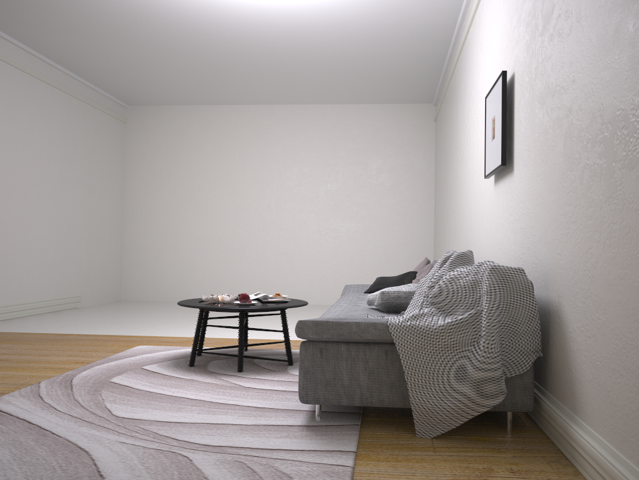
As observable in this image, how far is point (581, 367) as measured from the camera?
2111mm

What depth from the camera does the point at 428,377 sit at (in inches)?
96.4

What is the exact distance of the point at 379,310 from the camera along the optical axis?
341 cm

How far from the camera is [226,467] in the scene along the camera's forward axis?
2.03 metres

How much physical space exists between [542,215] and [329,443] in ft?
4.76

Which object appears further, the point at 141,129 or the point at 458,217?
the point at 141,129

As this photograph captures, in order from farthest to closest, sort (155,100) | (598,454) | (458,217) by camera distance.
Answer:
(155,100) > (458,217) > (598,454)

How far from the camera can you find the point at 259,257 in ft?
29.2

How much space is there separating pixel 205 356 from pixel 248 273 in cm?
476

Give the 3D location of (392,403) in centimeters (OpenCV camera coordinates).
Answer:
(23, 74, 253)

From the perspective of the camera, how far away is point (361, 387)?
2.54 meters

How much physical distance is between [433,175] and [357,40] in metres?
3.06

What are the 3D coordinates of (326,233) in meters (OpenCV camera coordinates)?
(-0.24, -0.11, 8.83)

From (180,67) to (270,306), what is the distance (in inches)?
185

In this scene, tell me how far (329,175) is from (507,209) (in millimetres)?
5594

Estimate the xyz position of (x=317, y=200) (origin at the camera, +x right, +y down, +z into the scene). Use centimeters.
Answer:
(-39, -63, 886)

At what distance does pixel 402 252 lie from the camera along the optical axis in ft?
28.6

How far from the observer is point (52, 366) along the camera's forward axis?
380 cm

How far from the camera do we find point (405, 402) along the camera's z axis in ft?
8.27

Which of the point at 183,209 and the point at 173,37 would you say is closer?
the point at 173,37

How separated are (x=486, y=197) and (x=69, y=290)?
19.7 ft

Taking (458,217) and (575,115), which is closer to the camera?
(575,115)

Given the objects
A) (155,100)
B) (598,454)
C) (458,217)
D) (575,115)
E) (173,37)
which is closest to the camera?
(598,454)
